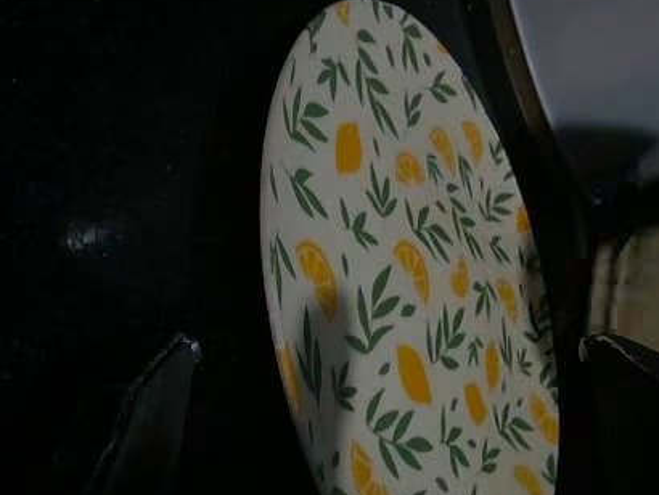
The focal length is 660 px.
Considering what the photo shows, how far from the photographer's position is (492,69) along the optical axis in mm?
331

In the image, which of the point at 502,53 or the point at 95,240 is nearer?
the point at 95,240

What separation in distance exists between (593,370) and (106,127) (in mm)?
105

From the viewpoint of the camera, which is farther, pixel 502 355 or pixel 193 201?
pixel 502 355

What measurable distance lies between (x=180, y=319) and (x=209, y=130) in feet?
0.163

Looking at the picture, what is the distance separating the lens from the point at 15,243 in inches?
4.42

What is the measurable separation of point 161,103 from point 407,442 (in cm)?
11.3

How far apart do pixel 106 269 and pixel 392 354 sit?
0.305 ft

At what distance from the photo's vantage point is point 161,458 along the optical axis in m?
0.096

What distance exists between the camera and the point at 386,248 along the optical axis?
0.196m

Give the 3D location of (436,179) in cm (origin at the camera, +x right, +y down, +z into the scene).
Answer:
(3.9, -2.5, 23.9)

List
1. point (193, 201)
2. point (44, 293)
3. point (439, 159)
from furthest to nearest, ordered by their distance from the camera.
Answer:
point (439, 159), point (193, 201), point (44, 293)

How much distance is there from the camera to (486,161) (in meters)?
0.275

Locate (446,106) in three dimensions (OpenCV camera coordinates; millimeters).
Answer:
(45, -54, 255)

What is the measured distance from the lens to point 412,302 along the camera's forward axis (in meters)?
0.203

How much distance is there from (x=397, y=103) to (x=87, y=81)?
0.115 meters

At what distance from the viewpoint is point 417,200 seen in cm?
22.2

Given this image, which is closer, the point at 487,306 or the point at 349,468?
the point at 349,468

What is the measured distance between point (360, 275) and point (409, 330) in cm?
3.2

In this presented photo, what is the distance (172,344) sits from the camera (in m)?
0.110

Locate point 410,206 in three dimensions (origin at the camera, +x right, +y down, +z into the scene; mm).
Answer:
(27, -14, 217)

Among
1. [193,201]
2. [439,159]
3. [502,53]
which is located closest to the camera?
[193,201]

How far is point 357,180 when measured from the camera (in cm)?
18.8
